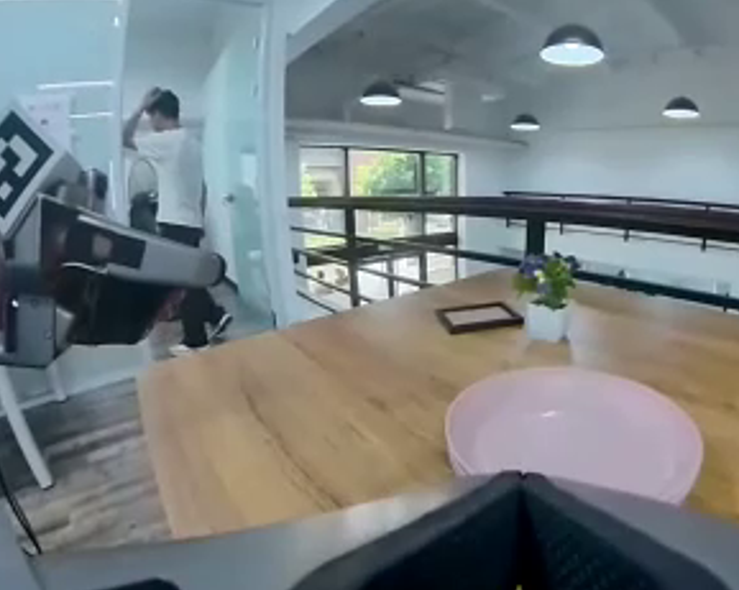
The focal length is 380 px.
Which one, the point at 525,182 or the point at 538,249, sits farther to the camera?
the point at 525,182

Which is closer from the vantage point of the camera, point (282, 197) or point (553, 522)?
point (553, 522)

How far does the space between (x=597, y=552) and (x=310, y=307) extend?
3330mm

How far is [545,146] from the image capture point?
19.778 ft

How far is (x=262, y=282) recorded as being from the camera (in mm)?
3331

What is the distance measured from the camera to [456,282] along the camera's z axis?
1.02 metres

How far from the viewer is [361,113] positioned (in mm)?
5215

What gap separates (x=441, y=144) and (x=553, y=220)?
17.243 feet

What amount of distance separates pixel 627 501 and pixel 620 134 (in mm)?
6581

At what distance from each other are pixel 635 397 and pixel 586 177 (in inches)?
256.89

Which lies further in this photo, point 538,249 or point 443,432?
point 538,249

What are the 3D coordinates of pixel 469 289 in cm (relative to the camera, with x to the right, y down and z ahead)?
(24.7, -1.3, 95.6)

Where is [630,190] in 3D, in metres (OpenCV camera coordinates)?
(4.036, -1.758, 5.051)

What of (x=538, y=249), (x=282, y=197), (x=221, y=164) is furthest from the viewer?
(x=221, y=164)

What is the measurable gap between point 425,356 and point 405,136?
5554 millimetres

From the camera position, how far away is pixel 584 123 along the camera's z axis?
205.10 inches

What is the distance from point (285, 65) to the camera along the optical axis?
2.66 m

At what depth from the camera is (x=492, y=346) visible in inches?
24.72

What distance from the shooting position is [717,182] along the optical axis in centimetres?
386.0

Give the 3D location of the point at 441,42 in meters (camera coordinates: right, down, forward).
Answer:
(0.760, -3.514, 4.803)

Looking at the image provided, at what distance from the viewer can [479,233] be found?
6.78 m

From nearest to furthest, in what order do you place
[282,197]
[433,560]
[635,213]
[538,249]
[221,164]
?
1. [433,560]
2. [635,213]
3. [538,249]
4. [282,197]
5. [221,164]

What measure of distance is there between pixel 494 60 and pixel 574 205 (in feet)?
16.72
